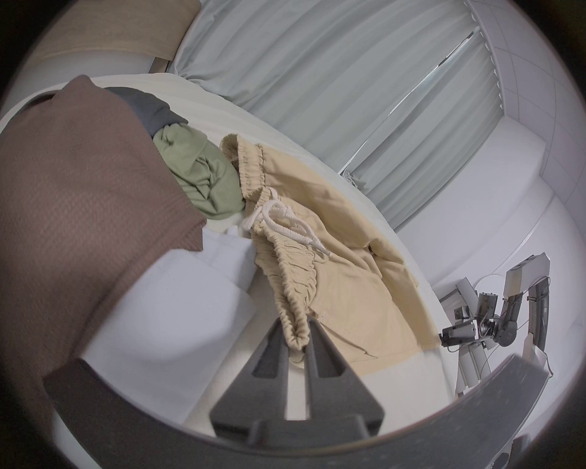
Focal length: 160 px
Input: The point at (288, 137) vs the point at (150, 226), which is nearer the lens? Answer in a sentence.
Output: Comparing the point at (288, 137) and the point at (150, 226), the smaller distance from the camera belongs to the point at (150, 226).
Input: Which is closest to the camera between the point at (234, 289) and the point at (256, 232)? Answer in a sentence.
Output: Out of the point at (234, 289) and the point at (256, 232), closest to the camera is the point at (234, 289).
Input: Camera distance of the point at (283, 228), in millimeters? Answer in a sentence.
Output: In this image, the depth of the point at (283, 228) is roughly 126 millimeters.
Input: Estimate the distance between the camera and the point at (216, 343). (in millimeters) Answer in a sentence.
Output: The distance from the camera to the point at (216, 343) is 73 millimeters.
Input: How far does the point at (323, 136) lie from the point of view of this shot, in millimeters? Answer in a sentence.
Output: The distance between the lens and the point at (323, 136) is 1038 millimeters.
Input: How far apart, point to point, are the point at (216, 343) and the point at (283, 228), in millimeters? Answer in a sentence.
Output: Going straight from the point at (216, 343) to the point at (283, 228) covers 92 millimeters.
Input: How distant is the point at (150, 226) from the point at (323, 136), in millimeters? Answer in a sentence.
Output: Going straight from the point at (323, 136) to the point at (150, 226) covers 1244 millimeters.
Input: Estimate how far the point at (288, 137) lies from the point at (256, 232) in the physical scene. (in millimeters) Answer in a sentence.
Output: distance from the point at (256, 232) to the point at (288, 137) is roughly 1114 millimeters
